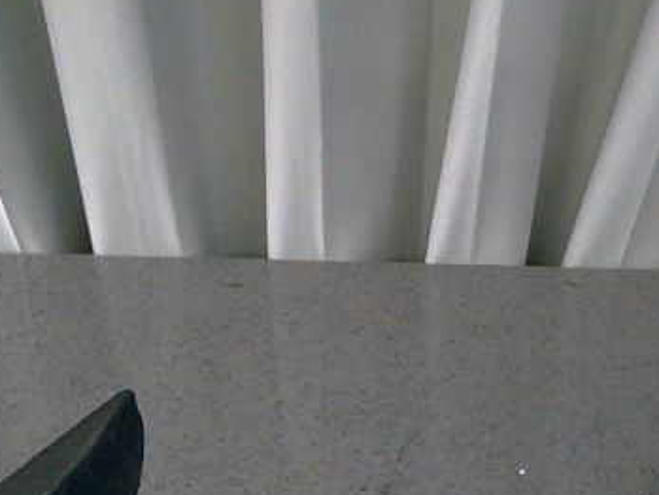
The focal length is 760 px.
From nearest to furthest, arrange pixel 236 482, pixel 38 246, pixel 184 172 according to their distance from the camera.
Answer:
pixel 236 482 < pixel 184 172 < pixel 38 246

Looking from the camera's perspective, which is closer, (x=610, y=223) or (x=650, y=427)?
(x=650, y=427)

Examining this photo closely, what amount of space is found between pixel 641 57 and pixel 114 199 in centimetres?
42.5

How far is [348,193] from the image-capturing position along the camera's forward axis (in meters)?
0.619

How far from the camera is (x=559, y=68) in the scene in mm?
554

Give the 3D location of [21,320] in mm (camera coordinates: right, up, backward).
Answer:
(-235, -56, -591)

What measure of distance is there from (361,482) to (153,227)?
0.306 m

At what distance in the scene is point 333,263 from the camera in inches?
25.73

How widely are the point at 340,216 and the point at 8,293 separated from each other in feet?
0.904

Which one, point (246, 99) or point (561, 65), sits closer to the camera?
point (561, 65)

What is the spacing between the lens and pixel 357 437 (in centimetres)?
47.6

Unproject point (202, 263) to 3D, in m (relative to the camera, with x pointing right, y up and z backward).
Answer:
(-0.108, -0.014, -0.657)

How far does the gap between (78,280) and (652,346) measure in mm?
459

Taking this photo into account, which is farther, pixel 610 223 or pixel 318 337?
pixel 610 223

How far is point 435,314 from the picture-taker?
0.587 meters

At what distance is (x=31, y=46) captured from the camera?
59.5 cm

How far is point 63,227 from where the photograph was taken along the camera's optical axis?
0.682m

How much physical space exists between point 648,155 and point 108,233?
0.447m

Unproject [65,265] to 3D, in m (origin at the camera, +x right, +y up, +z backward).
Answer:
(-0.225, -0.016, -0.658)

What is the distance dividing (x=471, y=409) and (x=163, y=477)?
0.655ft

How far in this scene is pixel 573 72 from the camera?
57.1 centimetres

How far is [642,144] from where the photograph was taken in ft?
1.830

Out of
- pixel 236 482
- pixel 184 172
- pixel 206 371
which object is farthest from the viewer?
pixel 184 172
